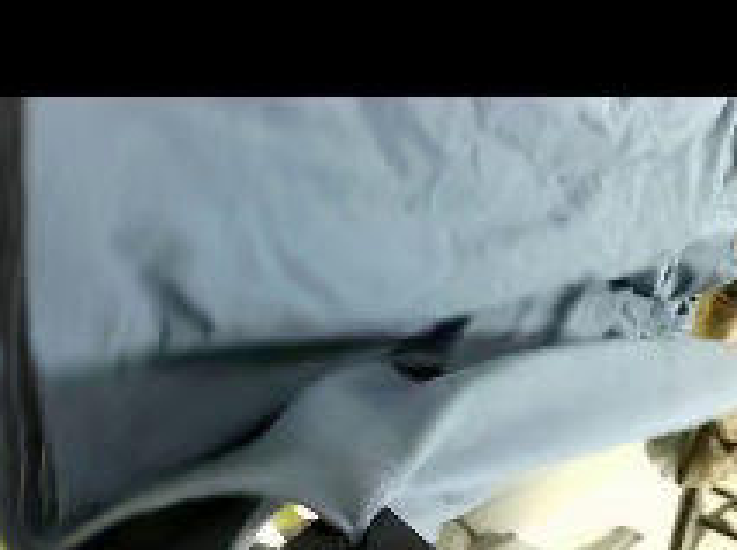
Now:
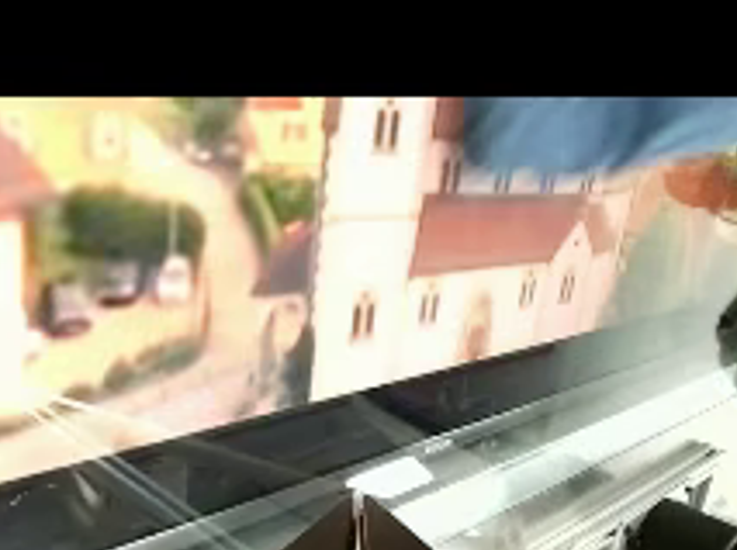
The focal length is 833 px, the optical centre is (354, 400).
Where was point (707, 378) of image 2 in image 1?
[640, 471]
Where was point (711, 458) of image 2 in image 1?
[636, 542]
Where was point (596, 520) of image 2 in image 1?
out of view
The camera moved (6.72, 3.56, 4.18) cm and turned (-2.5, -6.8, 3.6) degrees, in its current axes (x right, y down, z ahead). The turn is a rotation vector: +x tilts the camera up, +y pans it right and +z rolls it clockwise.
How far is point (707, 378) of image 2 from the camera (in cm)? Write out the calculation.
Same point in image 1: (640, 471)
Lens distortion: small
Corrected for the turn = (640, 471) rotated by (2.5, 6.8, -3.6) degrees = (758, 415)
Parallax in x = 758 − 707 = 51 px
Pixels from centre = 758 − 354 = 404 px
Depth = (focal length × move right − pixels from centre × move ahead) / parallax = (833 × 6.72 − 404 × 4.18) / 51 = (5597.76 − 1688.72) / 51 = 3909.04 / 51 = 76.6 cm
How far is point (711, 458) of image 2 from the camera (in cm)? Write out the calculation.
Same point in image 1: (636, 542)
Lens distortion: small
Corrected for the turn = (636, 542) rotated by (2.5, 6.8, -3.6) degrees = (757, 489)
Parallax in x = 757 − 711 = 46 px
Pixels from centre = 757 − 354 = 403 px
Depth = (focal length × move right − pixels from centre × move ahead) / parallax = (833 × 6.72 − 403 × 4.18) / 46 = (5597.76 − 1684.54) / 46 = 3913.22 / 46 = 85.1 cm
